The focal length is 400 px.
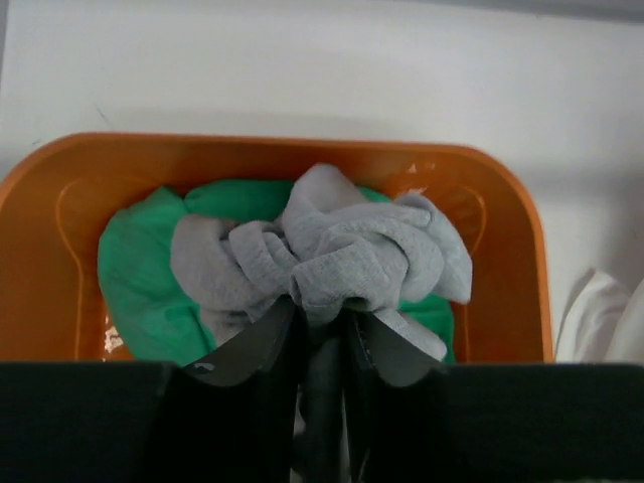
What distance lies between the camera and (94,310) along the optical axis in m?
0.364

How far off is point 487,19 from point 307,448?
558mm

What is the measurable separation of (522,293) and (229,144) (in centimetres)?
24.2

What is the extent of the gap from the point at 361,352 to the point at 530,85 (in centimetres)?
53.0

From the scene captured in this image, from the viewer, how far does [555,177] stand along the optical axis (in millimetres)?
480

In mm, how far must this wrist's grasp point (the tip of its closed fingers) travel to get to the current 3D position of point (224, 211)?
201

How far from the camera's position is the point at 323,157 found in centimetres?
29.6

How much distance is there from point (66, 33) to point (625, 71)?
0.684 m

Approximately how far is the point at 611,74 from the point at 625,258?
0.238 m

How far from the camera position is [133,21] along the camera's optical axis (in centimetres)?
44.7

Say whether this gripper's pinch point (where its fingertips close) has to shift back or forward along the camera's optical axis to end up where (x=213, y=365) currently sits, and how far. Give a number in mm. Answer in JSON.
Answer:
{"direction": "back", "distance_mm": 75}

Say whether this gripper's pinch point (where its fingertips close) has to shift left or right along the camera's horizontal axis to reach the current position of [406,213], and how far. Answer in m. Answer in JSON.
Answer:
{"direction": "right", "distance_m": 0.032}

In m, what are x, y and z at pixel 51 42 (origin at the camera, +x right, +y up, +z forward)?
(-0.303, 0.228, 0.434)

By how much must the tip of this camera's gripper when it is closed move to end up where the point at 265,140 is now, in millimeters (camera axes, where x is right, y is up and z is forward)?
(-40, 92, 125)

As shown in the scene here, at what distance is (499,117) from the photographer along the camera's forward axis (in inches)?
18.95

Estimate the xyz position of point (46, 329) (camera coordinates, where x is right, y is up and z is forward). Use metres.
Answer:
(-0.215, -0.063, 0.302)

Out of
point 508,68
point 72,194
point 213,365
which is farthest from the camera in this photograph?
point 508,68

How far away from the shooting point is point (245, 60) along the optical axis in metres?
0.454

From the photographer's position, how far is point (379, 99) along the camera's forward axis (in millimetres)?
467

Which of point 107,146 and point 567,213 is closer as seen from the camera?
point 107,146

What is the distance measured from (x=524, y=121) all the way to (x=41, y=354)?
1.814 ft

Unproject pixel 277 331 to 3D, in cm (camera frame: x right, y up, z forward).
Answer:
(-1.2, -2.0, 9.7)

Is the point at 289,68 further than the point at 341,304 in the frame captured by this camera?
Yes

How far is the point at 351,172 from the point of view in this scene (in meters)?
0.326

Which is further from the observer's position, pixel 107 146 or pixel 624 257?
pixel 624 257

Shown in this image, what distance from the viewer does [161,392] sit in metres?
0.032

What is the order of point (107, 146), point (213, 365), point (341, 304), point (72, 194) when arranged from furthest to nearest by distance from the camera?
point (72, 194)
point (107, 146)
point (341, 304)
point (213, 365)
